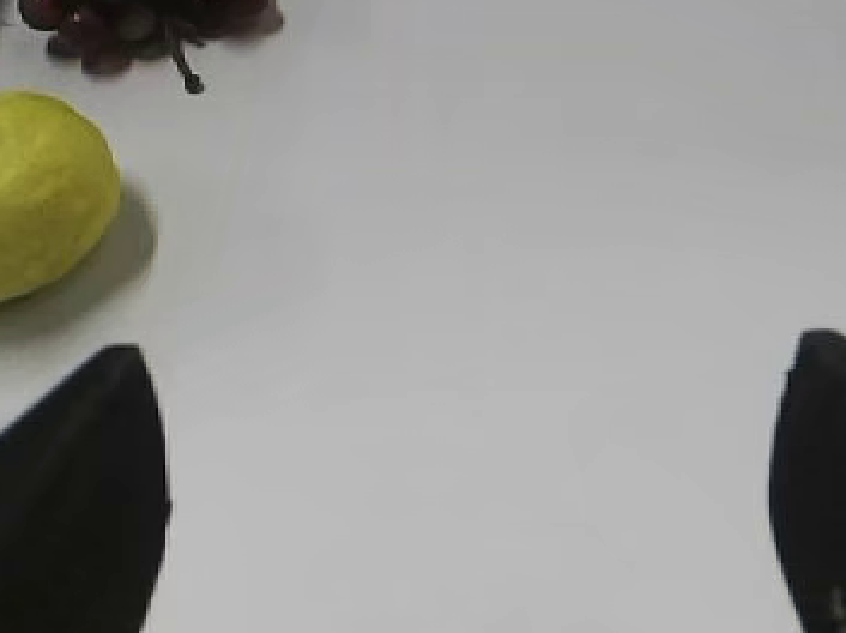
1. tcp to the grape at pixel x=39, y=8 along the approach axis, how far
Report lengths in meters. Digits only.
0.321
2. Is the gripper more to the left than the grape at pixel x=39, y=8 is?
No
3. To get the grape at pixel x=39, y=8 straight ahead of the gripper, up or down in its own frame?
down
